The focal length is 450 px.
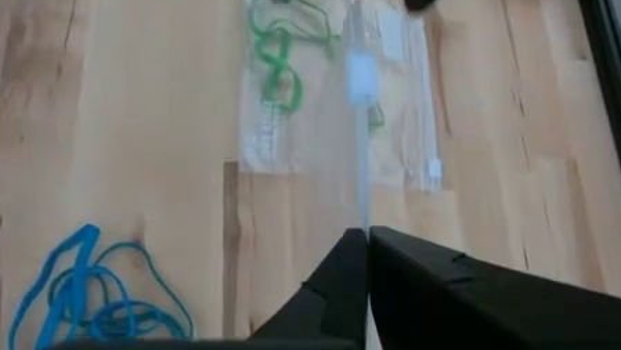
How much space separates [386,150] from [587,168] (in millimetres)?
197

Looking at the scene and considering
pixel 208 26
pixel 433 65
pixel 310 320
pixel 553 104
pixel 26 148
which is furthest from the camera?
pixel 553 104

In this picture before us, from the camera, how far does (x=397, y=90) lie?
35.3 cm

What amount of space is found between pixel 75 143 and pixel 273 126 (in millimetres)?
124

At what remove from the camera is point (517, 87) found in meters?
0.392

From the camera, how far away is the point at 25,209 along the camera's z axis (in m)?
0.257

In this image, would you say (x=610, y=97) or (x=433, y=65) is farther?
(x=610, y=97)

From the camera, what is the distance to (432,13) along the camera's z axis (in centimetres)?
38.7

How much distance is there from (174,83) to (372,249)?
0.806 feet

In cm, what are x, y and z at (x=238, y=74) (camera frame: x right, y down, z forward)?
(-5.1, -7.2, 31.8)

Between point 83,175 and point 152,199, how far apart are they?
0.139ft

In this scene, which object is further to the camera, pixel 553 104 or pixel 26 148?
pixel 553 104

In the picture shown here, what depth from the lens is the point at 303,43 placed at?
340mm

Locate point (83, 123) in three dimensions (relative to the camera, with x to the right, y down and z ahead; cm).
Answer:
(-14.0, -3.2, 27.9)

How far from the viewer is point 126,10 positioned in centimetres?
30.8

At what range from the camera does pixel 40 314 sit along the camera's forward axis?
245 mm

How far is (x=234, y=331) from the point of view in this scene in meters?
0.271

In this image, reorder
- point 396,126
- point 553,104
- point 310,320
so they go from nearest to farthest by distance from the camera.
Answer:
point 310,320 < point 396,126 < point 553,104

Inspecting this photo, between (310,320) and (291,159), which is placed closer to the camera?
(310,320)

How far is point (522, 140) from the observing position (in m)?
0.377

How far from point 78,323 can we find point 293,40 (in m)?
0.233

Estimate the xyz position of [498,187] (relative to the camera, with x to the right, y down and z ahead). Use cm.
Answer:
(15.2, 1.0, 35.6)

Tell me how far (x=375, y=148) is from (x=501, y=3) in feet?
0.698
